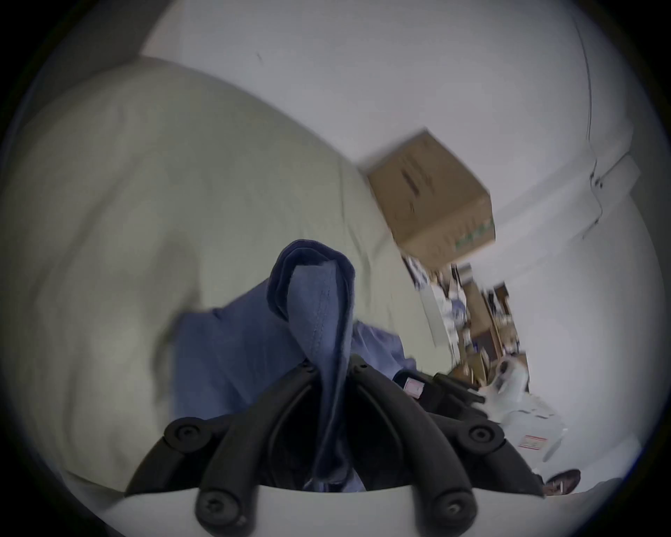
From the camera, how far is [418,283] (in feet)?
2.713

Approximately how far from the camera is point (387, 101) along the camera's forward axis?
30.03 inches

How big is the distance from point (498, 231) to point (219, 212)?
111.44 inches

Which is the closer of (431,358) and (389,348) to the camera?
(389,348)

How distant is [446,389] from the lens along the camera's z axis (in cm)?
17.0

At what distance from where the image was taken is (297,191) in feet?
1.584

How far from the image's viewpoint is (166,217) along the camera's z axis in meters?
0.208

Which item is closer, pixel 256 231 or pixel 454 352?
pixel 256 231

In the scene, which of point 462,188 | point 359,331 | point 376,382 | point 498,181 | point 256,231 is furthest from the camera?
point 498,181

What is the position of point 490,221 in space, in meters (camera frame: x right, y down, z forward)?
(0.802, -0.250, 0.807)

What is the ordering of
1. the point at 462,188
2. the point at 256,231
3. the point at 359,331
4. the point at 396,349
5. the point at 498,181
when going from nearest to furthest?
the point at 256,231, the point at 359,331, the point at 396,349, the point at 462,188, the point at 498,181

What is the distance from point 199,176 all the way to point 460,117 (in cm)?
137.7

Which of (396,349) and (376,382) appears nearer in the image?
(376,382)

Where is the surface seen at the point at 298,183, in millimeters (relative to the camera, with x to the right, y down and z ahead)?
(-103, -238, 509)

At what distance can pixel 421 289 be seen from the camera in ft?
2.690

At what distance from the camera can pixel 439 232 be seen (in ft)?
2.739

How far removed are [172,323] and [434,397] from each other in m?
0.303

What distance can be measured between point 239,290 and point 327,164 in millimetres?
701

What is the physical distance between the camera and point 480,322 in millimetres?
1396

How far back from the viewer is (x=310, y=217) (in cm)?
46.9

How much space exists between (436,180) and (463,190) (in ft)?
0.496

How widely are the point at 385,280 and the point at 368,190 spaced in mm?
615

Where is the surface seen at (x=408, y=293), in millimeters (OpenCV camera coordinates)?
(274, 91, 715)
